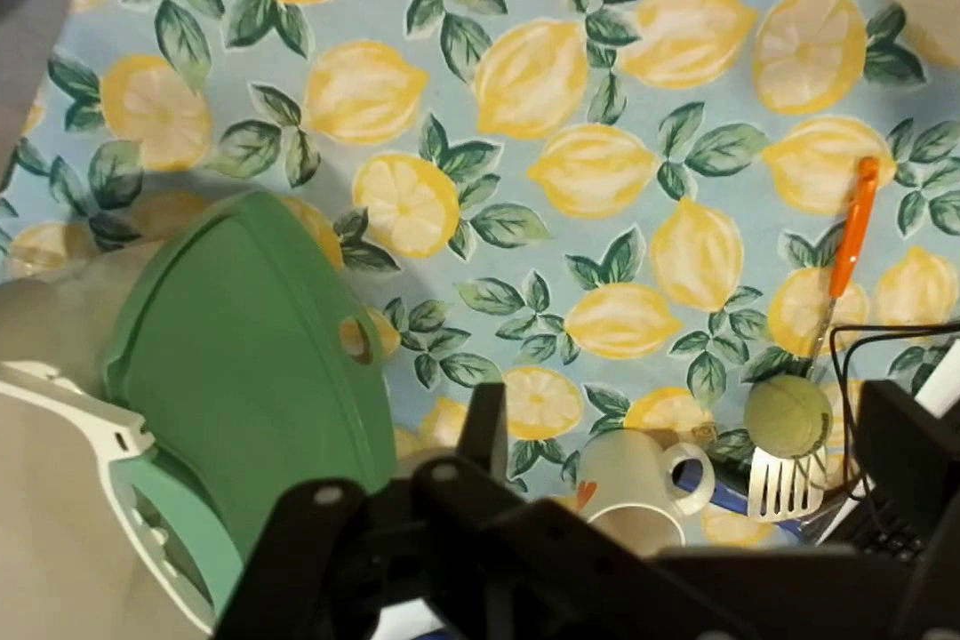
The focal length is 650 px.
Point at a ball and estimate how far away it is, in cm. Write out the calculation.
Pixel: (788, 415)
Opposite edges: (779, 456), (797, 376)
Size in pixels = √((797 − 779)² + (456 − 376)²) = 82 px
Physical size ≈ 6.3 cm
Depth = focal length × physical size ÷ size in pixels = 650 × 6.3 ÷ 82 = 49.9 cm
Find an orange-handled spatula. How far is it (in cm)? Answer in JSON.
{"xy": [852, 227], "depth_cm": 46.9}
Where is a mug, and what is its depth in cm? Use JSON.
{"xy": [626, 476], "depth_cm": 50.5}
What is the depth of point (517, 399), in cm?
55.1
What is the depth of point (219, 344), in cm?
39.7
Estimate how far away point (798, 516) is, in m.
0.564
